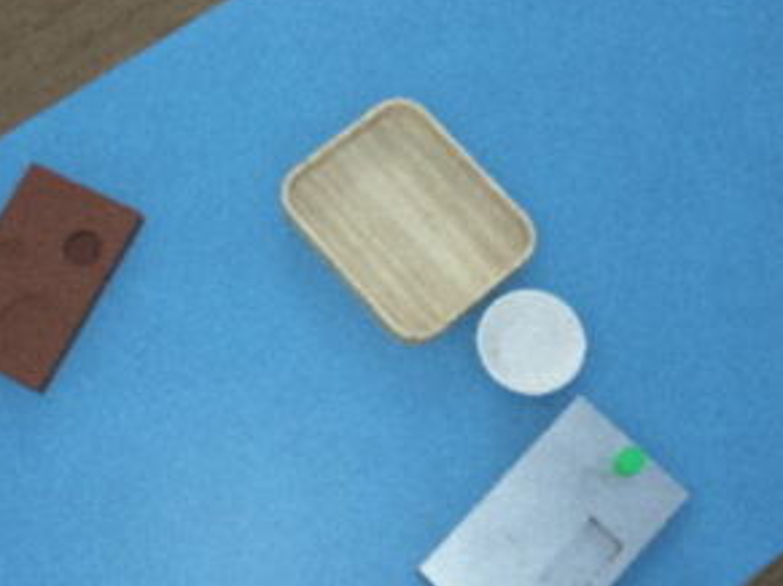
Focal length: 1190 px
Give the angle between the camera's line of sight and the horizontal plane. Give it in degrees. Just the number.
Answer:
72
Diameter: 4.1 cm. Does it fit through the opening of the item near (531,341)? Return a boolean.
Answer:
true
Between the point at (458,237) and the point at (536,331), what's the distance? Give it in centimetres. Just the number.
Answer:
9.7
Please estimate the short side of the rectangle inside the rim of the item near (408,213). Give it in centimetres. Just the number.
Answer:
13.3
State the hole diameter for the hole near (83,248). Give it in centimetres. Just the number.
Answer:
3.1
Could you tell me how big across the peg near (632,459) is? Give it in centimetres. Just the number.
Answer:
1.9
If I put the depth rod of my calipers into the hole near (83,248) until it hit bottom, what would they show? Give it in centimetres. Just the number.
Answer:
1.1
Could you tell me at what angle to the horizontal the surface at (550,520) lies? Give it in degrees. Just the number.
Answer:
0
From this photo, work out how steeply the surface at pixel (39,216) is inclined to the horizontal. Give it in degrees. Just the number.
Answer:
0
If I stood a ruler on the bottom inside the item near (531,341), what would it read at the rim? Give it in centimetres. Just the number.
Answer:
2.2
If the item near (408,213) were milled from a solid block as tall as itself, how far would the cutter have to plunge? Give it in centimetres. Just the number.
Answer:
2.1
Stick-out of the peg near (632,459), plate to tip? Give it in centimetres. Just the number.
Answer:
1.8
